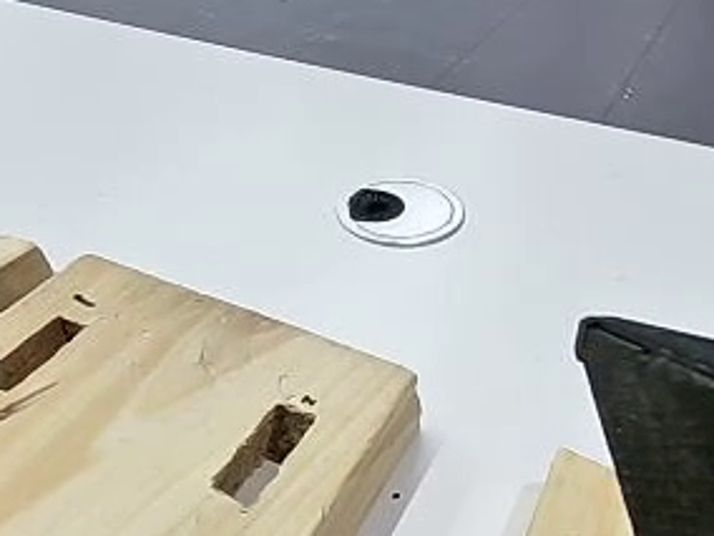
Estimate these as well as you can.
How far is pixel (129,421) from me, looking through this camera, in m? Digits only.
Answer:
0.213
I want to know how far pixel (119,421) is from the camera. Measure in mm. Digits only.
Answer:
213
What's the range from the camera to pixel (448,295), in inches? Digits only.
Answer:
12.1
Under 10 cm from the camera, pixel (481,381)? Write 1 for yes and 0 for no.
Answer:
0
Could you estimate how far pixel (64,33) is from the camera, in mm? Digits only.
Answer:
542
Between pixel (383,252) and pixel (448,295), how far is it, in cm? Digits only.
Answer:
3.8
